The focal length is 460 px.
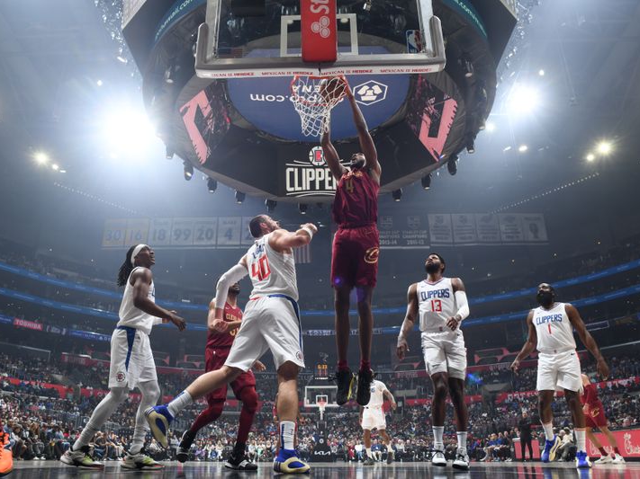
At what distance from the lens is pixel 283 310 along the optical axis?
13.5 feet

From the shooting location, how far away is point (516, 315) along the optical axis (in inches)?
1401

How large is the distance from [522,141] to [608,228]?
12573mm

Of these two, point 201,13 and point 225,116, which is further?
point 225,116

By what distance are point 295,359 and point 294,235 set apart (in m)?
1.08

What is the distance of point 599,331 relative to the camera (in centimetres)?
3277

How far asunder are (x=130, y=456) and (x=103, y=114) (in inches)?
853

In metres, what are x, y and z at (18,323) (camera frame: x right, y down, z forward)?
(-19.70, 5.53, 29.54)

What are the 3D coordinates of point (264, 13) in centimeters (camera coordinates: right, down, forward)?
(-69, -279, 563)

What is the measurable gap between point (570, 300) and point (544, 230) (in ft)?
26.0

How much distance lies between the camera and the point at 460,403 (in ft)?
18.0

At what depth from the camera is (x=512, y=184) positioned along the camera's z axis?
31.2 meters

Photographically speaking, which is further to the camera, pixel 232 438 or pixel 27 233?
pixel 27 233

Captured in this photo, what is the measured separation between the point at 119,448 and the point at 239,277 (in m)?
13.9

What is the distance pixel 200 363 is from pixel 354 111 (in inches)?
1403

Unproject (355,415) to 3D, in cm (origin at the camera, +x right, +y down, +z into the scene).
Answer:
(234, 1179, 3057)

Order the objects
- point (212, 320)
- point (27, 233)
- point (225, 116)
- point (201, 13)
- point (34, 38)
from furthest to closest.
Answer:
point (27, 233)
point (34, 38)
point (225, 116)
point (201, 13)
point (212, 320)

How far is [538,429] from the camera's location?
69.9ft

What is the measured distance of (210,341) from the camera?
255 inches

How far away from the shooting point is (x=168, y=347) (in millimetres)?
37474

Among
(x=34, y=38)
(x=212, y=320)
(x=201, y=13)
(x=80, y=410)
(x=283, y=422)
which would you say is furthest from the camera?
(x=80, y=410)

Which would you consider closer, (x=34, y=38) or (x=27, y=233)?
(x=34, y=38)

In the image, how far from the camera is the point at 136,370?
5254 mm
